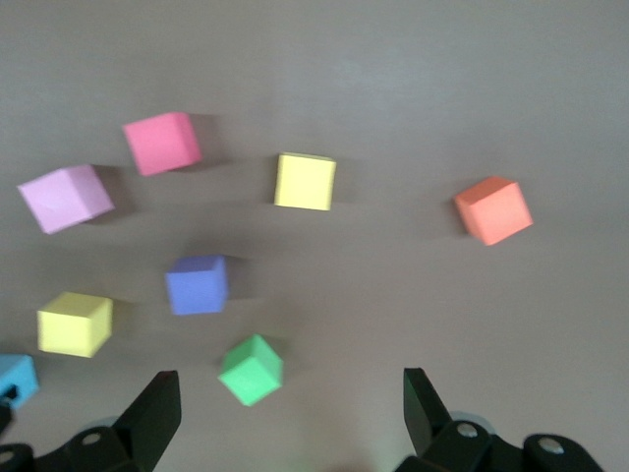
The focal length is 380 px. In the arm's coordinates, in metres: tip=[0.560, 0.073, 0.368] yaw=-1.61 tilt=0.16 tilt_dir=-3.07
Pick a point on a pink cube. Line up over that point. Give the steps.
Pink cube: at (66, 197)
Where the gripper would land: (300, 206)
Offset right in the image ≈ -0.274 m
Offset up in the image ≈ 0.030 m
Image right, in the arm's axes = (cos(yaw), sin(yaw)) = (cos(-1.61), sin(-1.61)) = (-0.039, -0.999)
Image up, in the arm's axes = (-sin(yaw), cos(yaw)) = (0.999, -0.039)
Move = offset right × image right + offset up × image up = -0.274 × (-0.039, -0.999) + 0.030 × (0.999, -0.039) = (0.041, 0.273) m
New position = tip + move = (0.560, 0.073) + (0.041, 0.273) = (0.601, 0.346) m
Length of the move = √(0.041² + 0.273²) = 0.276 m
Lined up before moving (within 0.02 m)? 0.276 ≥ 0.02, so no
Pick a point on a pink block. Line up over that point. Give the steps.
Pink block: at (162, 142)
Where the gripper would land: (300, 206)
Offset right in the image ≈ -0.155 m
Offset up in the image ≈ 0.091 m
Image right, in the arm's axes = (cos(yaw), sin(yaw)) = (cos(-1.61), sin(-1.61)) = (-0.039, -0.999)
Image up, in the arm's axes = (-sin(yaw), cos(yaw)) = (0.999, -0.039)
Move = offset right × image right + offset up × image up = -0.155 × (-0.039, -0.999) + 0.091 × (0.999, -0.039) = (0.097, 0.151) m
New position = tip + move = (0.560, 0.073) + (0.097, 0.151) = (0.657, 0.224) m
Length of the move = √(0.097² + 0.151²) = 0.179 m
Lined up before moving (within 0.02 m)? 0.179 ≥ 0.02, so no
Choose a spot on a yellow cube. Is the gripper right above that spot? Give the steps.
Yellow cube: at (75, 322)
Where the gripper would land: (300, 206)
Offset right in the image ≈ -0.296 m
Offset up in the image ≈ -0.134 m
Image right, in the arm's axes = (cos(yaw), sin(yaw)) = (cos(-1.61), sin(-1.61)) = (-0.039, -0.999)
Image up, in the arm's axes = (-sin(yaw), cos(yaw)) = (0.999, -0.039)
Move = offset right × image right + offset up × image up = -0.296 × (-0.039, -0.999) + (-0.134) × (0.999, -0.039) = (-0.122, 0.301) m
New position = tip + move = (0.560, 0.073) + (-0.122, 0.301) = (0.438, 0.374) m
Length of the move = √((-0.122)² + 0.301²) = 0.325 m
Lined up (within 0.02 m)? 0.325 ≥ 0.02, so no
